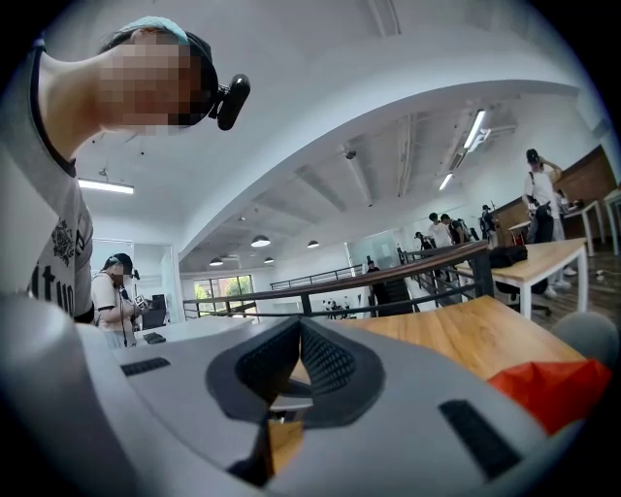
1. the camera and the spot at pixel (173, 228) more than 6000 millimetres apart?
no
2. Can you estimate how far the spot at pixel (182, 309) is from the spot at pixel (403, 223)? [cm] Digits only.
736.3
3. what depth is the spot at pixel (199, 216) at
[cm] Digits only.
227.9
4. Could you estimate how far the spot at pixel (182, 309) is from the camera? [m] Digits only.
2.694
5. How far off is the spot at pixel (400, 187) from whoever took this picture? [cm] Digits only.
440.5
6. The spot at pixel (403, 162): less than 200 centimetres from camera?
no
